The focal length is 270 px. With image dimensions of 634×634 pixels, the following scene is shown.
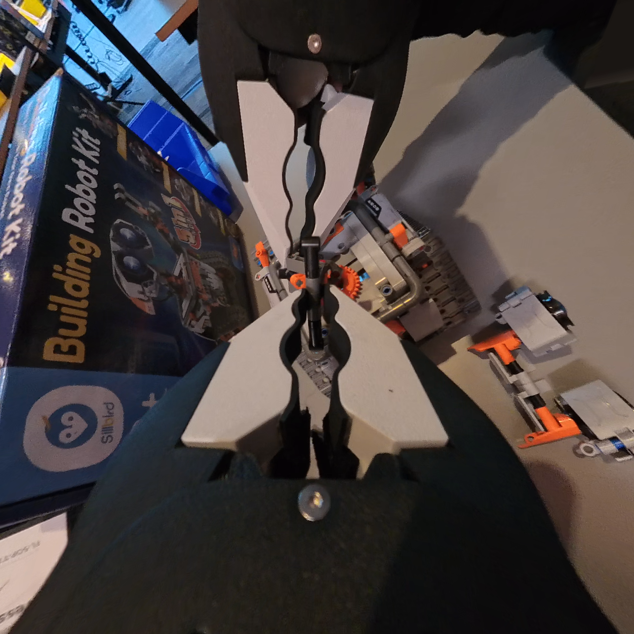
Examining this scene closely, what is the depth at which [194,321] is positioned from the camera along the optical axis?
9.71 inches

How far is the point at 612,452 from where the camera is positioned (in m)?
0.17

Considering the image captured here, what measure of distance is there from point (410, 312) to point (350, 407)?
0.379 feet

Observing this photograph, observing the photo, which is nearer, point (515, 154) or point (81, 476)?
point (81, 476)

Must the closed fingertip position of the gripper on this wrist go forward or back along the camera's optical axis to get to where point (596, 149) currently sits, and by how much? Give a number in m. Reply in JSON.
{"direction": "forward", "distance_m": 0.082}

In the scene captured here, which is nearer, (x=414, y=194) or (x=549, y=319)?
(x=549, y=319)

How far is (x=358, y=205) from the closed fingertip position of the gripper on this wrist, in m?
0.08

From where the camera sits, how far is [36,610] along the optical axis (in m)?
0.04

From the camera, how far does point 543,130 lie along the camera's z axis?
0.840 ft

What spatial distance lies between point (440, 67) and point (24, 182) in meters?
0.43

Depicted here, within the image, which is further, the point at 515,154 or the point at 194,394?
the point at 515,154

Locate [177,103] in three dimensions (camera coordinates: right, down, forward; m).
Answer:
(-0.597, -0.912, 1.135)

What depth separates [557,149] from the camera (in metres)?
0.25

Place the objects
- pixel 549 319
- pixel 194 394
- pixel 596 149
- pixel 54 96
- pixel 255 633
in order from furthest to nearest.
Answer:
pixel 596 149
pixel 54 96
pixel 549 319
pixel 194 394
pixel 255 633

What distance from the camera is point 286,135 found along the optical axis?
12.9 centimetres

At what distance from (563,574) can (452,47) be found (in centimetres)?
48.0

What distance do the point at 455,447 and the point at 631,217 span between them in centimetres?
28.7

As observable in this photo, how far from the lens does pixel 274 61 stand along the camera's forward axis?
11.2 cm

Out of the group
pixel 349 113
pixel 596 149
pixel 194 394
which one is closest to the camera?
pixel 194 394

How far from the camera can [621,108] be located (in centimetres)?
22.5

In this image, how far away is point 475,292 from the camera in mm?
248

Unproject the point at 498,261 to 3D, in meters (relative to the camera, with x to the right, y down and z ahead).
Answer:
(0.168, -0.052, 0.246)

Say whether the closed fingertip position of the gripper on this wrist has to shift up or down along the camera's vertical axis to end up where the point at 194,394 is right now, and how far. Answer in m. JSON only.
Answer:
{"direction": "down", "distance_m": 0.037}

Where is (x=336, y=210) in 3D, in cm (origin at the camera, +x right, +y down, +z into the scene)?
(1.2, -6.4, 15.8)

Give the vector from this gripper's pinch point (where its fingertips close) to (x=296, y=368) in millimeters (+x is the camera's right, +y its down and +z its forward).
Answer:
(-24, 75, 157)

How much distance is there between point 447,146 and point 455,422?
1.093 feet

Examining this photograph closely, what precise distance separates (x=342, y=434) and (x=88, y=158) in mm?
280
